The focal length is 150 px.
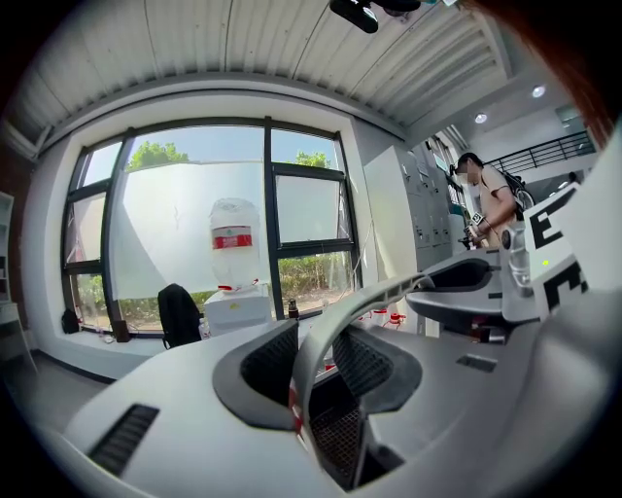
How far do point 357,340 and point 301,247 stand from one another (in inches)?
51.65

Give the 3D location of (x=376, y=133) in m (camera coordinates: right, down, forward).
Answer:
(0.876, -1.528, 1.605)

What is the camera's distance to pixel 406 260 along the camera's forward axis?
3.452 ft

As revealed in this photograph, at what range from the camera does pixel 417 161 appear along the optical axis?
1145 millimetres

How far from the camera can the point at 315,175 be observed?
1503 millimetres

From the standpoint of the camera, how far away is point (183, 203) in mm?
1041

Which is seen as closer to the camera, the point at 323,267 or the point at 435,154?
the point at 323,267

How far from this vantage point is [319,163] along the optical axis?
5.206 ft

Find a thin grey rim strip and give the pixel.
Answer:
[309,349]

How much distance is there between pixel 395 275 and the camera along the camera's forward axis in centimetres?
116.6

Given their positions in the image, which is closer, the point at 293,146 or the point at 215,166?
the point at 215,166

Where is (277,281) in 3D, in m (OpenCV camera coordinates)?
(-0.298, 0.306, 1.234)

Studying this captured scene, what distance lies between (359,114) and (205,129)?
181.8cm

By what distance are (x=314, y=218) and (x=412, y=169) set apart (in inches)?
41.44

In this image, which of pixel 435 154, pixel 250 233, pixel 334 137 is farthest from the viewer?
pixel 435 154

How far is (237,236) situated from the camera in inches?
25.18

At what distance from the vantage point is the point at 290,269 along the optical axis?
4.496 feet

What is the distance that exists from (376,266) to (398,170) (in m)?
0.895
